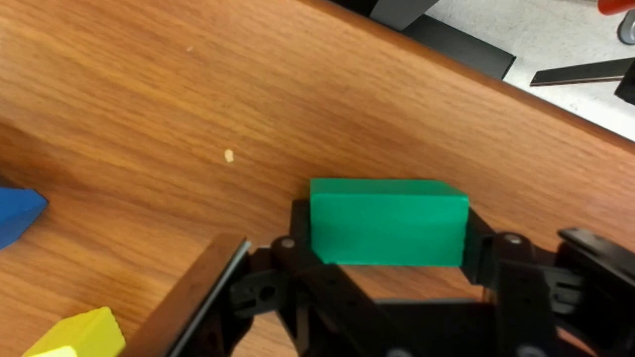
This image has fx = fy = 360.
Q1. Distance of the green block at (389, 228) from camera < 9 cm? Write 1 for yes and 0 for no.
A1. 0

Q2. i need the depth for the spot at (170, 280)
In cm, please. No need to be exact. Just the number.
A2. 19

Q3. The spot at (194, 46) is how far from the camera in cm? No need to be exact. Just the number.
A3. 16

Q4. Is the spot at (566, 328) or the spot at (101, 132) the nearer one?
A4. spot at (566, 328)

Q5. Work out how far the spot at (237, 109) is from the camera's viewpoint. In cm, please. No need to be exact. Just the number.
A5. 17

